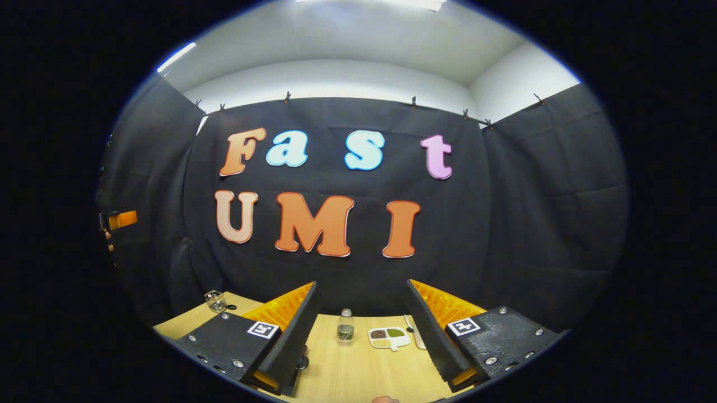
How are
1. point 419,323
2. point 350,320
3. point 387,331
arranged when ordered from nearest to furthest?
point 419,323 → point 350,320 → point 387,331

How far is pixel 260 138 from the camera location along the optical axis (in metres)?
0.79

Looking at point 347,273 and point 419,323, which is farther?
point 347,273

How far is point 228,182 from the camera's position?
29.51 inches

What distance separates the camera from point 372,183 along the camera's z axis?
0.82 m

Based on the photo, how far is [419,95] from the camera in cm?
104.8

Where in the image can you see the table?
(358,369)

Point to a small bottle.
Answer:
(345,326)

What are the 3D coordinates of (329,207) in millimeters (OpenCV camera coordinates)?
(-135, 11, 782)

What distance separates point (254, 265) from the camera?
2.392ft

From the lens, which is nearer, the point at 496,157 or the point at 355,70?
the point at 496,157

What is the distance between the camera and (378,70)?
1.02m

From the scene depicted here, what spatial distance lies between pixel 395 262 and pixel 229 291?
951mm

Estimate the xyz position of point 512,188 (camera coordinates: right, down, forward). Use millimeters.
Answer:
(825, -103, 705)

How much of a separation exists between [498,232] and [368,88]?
131.9cm

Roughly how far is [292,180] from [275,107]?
1.818ft

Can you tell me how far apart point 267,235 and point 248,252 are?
0.510ft

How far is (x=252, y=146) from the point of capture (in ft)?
2.56

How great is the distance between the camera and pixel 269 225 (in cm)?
75.1

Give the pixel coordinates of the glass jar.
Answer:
(215, 301)
